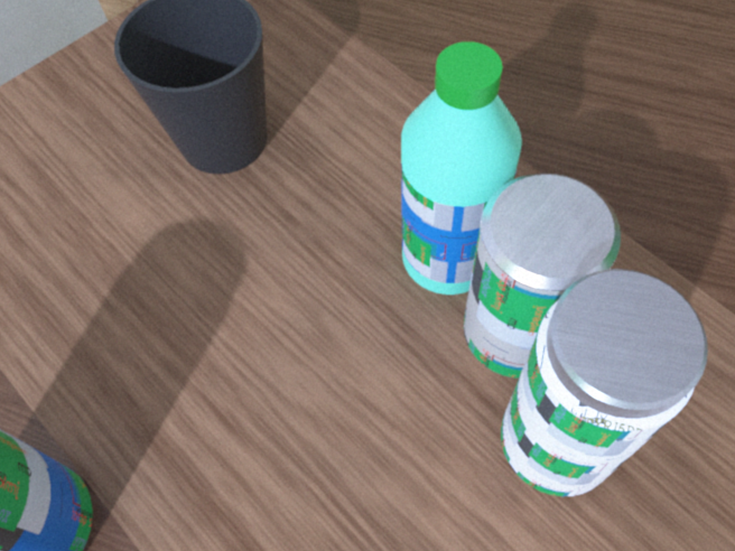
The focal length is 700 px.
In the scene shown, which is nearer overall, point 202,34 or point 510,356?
point 510,356

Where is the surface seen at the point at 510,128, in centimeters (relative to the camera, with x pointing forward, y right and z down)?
(34.9, 7.1, -7.3)

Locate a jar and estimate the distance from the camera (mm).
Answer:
(601, 380), 261 mm

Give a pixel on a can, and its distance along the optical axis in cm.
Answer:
[532,262], 32.0 cm

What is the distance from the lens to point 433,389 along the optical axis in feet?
1.38

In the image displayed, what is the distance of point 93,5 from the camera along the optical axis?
89.4 centimetres

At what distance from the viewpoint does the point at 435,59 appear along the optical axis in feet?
1.81

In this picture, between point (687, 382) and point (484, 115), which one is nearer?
point (687, 382)

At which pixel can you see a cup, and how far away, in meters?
(198, 55), 0.495 meters

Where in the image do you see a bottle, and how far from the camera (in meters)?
(454, 166), 0.344 meters

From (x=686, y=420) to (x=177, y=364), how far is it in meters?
0.31

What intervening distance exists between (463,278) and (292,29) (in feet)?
0.89

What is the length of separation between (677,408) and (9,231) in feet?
1.43

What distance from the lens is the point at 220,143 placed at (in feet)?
1.54

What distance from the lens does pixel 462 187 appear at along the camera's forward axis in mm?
350

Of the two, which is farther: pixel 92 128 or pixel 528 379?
pixel 92 128

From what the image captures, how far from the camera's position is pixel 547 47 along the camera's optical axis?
0.55m

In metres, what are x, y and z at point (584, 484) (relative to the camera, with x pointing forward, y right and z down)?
(0.356, 0.111, 0.107)

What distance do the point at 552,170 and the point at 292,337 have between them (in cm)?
21.7

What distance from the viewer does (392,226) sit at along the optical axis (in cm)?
47.8

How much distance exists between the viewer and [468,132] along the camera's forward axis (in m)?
0.33
